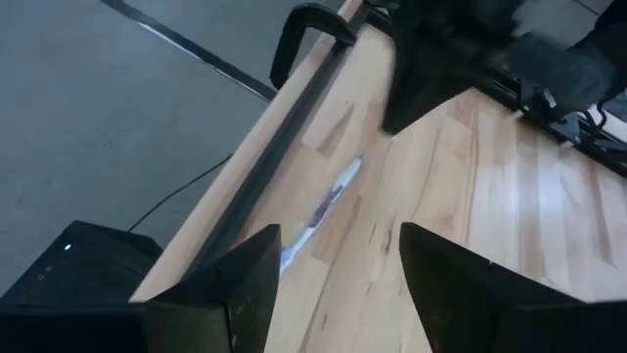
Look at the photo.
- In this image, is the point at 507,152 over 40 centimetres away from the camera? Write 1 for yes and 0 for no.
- 1
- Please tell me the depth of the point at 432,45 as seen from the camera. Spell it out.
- twenty centimetres
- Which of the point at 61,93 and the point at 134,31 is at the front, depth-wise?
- the point at 61,93
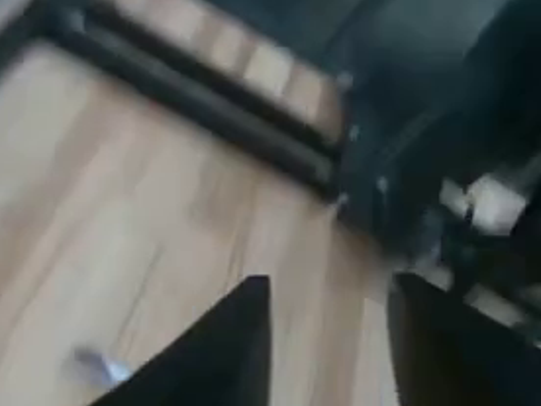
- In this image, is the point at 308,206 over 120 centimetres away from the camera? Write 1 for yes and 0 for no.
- 0
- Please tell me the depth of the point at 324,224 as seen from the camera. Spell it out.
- sixty centimetres
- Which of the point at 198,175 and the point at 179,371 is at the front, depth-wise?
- the point at 179,371
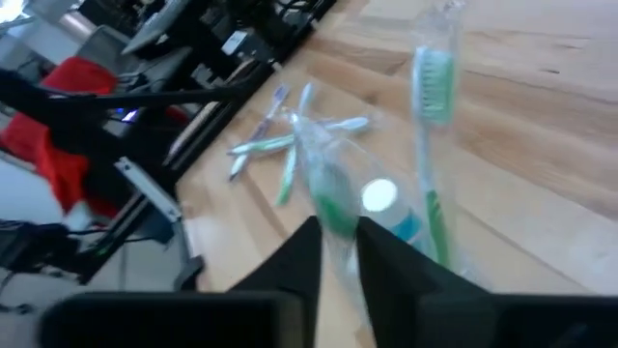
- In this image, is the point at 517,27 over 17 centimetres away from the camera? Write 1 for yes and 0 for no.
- 1
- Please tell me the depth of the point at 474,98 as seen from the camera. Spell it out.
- thirty centimetres
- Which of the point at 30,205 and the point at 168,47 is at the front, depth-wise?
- the point at 168,47
